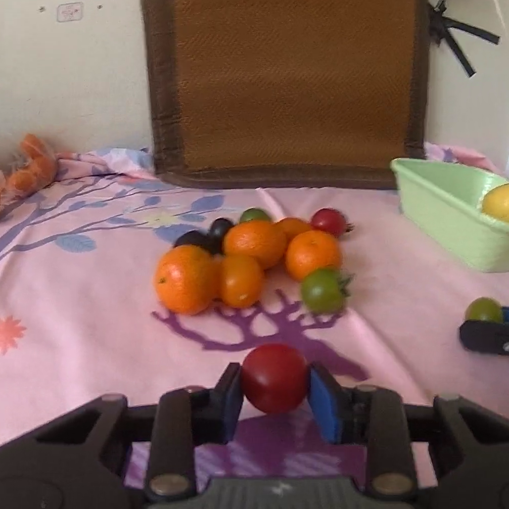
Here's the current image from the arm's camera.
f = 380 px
In this image, is the large orange near (185, 277) narrower than 1 inch? Format: JSON -> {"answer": false}
Straight-line distance, the small red tomato near (272, 370) to the large orange near (185, 277) in inches? Roughly is fine. Format: JSON -> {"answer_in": 3}
What distance separates the small red tomato near (272, 370) from the camera in inches? Roughly is fine. Format: JSON -> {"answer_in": 6}
